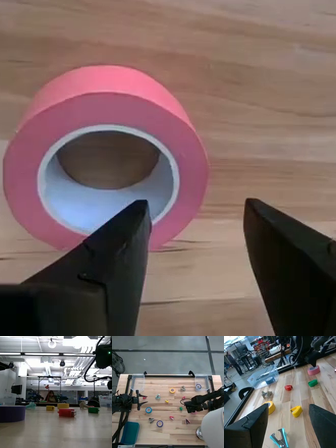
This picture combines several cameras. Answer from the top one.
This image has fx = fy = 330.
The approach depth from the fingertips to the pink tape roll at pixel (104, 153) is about 2.1 centimeters.
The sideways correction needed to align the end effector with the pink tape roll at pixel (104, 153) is 3.5 centimeters left.
